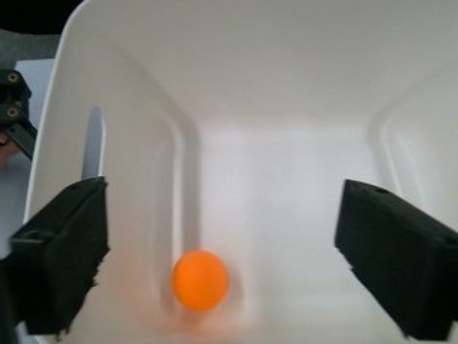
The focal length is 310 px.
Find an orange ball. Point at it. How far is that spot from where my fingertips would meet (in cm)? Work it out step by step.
Where the fingertips would meet: at (215, 190), depth ~ 11.2 cm
Orange ball: at (199, 280), depth ~ 21.4 cm
Forward = object depth - fingertip depth = 21.4 - 11.2 = 10.2 cm
Right of the fingertips ~ -0.3 cm
Down from the fingertips ~ 6.8 cm
Total distance = sqrt(forward**2 + right**2 + down**2) = sqrt(10.2**2 + (-0.3)**2 + 6.8**2) = 12.3 cm
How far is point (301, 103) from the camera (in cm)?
26.5
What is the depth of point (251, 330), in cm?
22.9
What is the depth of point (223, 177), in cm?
27.9
